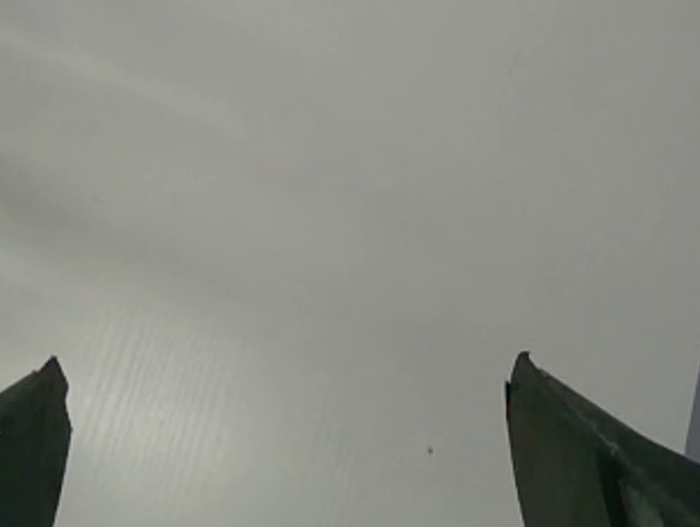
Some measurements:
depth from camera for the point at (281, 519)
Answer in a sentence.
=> The point at (281, 519) is at a depth of 0.41 m.
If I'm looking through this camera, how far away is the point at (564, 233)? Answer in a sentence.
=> In this image, the depth of the point at (564, 233) is roughly 0.51 m.
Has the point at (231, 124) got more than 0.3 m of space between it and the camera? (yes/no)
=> Yes
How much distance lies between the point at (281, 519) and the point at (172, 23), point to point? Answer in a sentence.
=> A straight line from the point at (281, 519) to the point at (172, 23) would be 0.24 m long.
